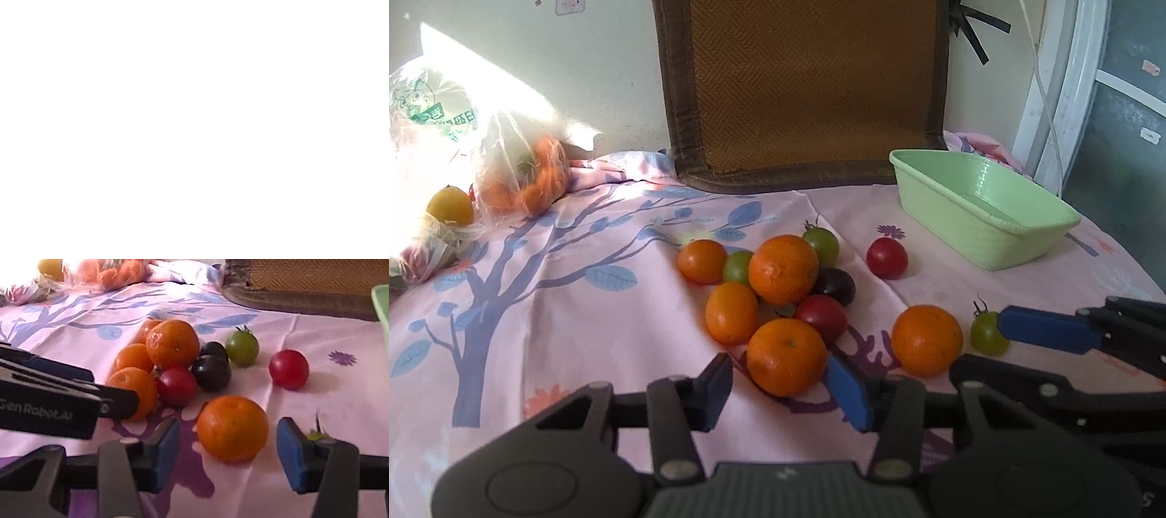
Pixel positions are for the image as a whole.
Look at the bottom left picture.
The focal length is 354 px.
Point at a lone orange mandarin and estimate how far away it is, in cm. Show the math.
Pixel: (233, 428)
Edges: (197, 419), (267, 439)
Span in pixels = sqrt((267 - 197)^2 + (439 - 419)^2) = 73 px
Actual span: about 4.2 cm
Distance = focal length * actual span / span in pixels = 354 * 4.2 / 73 = 20.4 cm
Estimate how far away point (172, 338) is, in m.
0.253
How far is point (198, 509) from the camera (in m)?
0.170
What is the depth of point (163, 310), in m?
0.400
